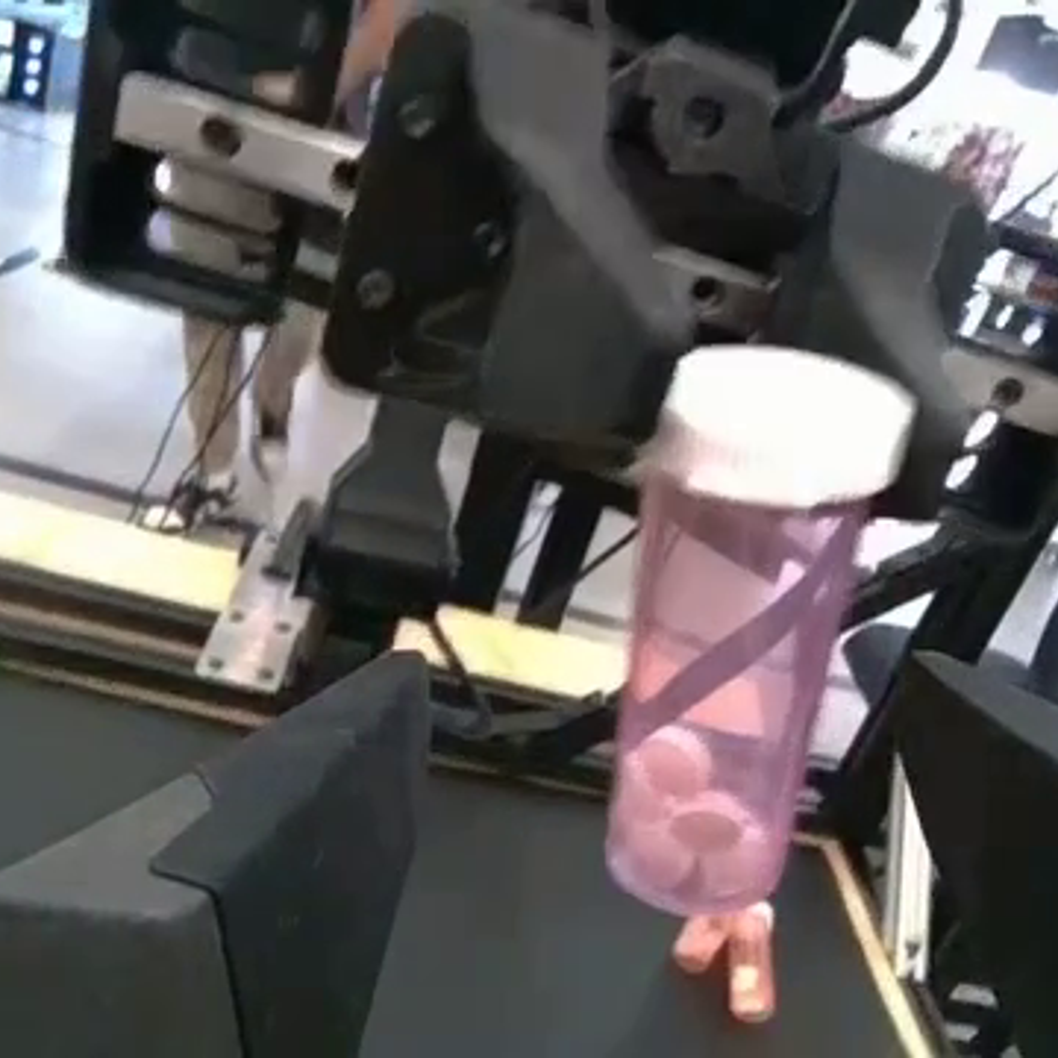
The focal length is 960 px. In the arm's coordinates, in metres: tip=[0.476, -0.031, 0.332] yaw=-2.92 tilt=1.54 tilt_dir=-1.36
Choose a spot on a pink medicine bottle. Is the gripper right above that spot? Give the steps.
Pink medicine bottle: pixel (730, 706)
Going straight down, the gripper lands at: (654, 704)
Gap right in the image ≈ 0.006 m
Gap up in the image ≈ -0.007 m
Image right, in the arm's axes = (cos(yaw), sin(yaw)) = (cos(-2.92), sin(-2.92)) = (-0.976, -0.220)
Image up, in the arm's axes = (-sin(yaw), cos(yaw)) = (0.220, -0.976)
Move = gap right × image right + gap up × image up = 0.006 × (-0.976, -0.220) + (-0.007) × (0.220, -0.976) = (-0.007, 0.006) m
Target = tip + move = (0.476, -0.031) + (-0.007, 0.006) = (0.469, -0.025) m
Distance to move = √((-0.007)² + 0.006²) = 0.009 m
Lined up (within 0.02 m)? 0.009 < 0.02, so yes
